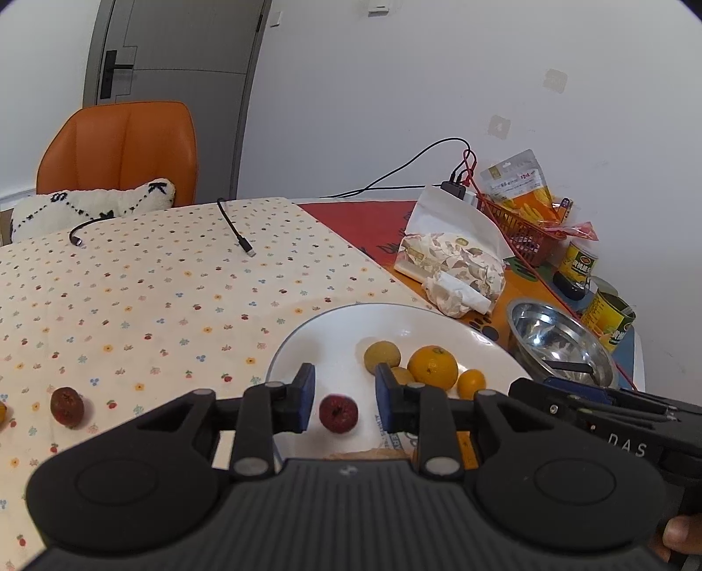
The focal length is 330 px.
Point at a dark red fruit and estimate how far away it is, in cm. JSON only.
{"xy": [337, 409], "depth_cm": 18.9}
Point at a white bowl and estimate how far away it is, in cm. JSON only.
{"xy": [334, 340], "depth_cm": 24.2}
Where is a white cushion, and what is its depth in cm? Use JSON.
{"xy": [149, 195], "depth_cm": 62.0}
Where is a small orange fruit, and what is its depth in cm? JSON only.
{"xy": [432, 365], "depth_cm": 22.5}
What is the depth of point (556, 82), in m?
0.520
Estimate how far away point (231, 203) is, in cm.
49.7
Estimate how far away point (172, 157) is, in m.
0.655
